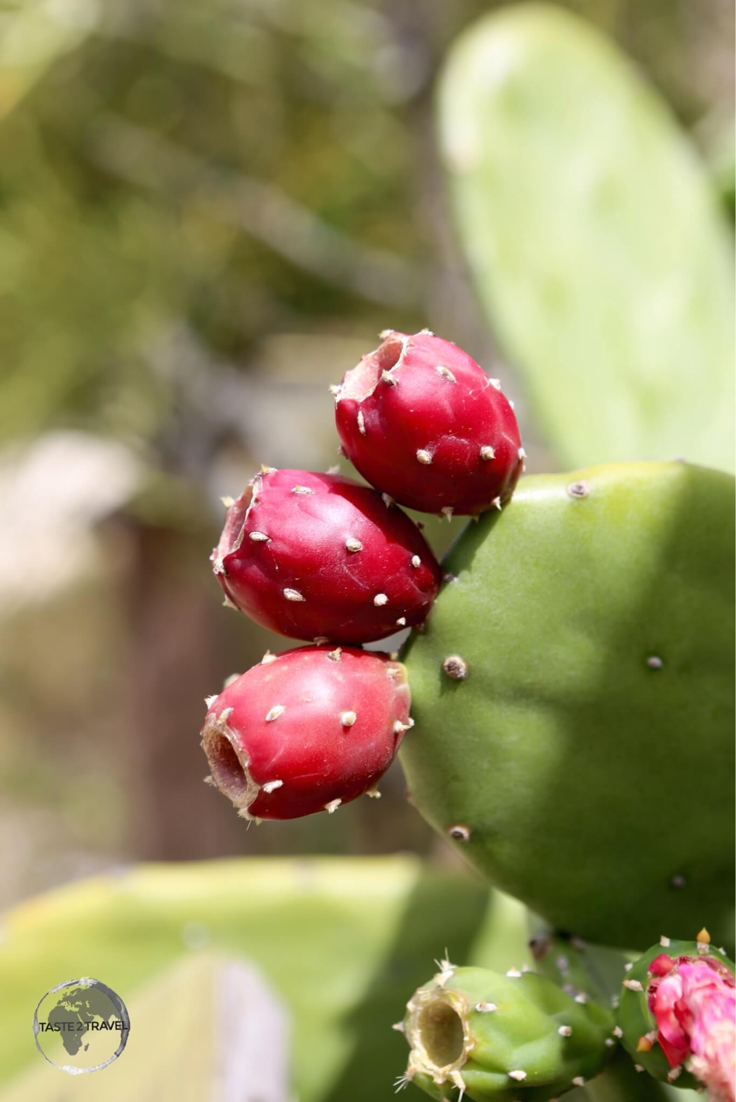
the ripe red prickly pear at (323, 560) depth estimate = 35.1 cm.
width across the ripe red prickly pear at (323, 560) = 4.6 cm.
